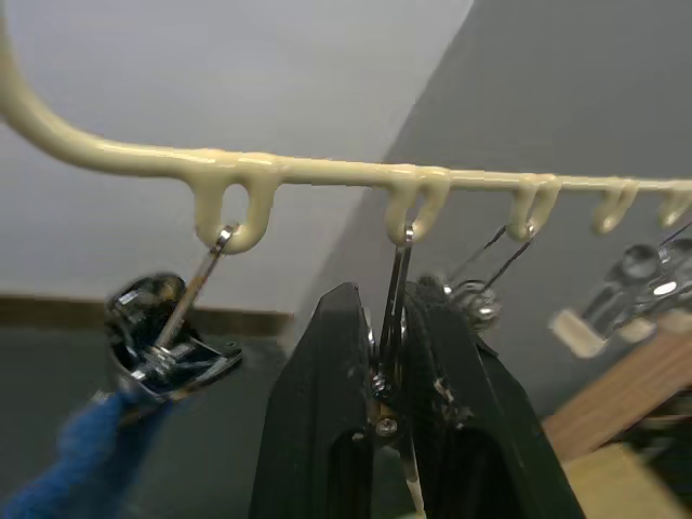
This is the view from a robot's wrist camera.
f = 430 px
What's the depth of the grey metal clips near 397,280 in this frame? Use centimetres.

9.3

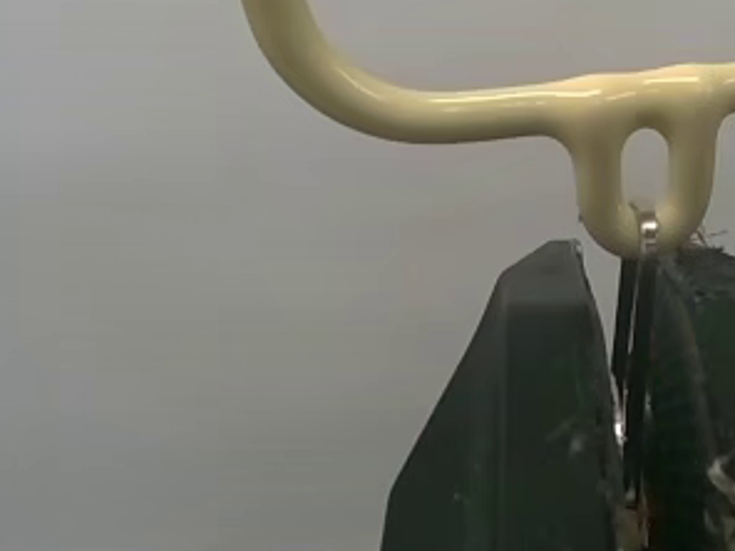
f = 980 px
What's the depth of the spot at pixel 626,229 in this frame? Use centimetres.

9.5

